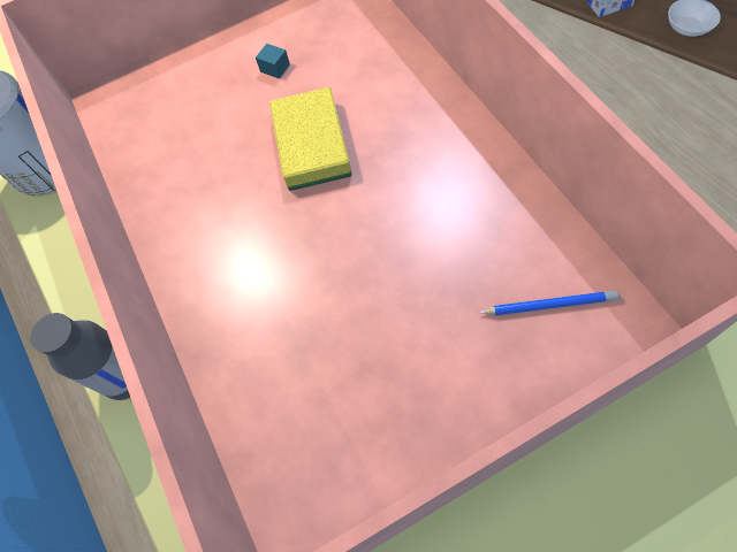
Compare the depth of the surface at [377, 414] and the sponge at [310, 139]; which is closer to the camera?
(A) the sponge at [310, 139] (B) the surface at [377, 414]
(B)
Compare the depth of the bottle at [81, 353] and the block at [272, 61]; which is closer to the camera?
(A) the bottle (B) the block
(A)
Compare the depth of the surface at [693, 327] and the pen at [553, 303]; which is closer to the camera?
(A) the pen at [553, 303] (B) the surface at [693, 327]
(B)
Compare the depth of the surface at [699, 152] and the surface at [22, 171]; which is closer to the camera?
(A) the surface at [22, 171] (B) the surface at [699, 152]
(A)
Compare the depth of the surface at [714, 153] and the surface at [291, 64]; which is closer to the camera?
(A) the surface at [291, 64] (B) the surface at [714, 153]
(A)
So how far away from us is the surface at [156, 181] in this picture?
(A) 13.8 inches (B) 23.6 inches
(B)
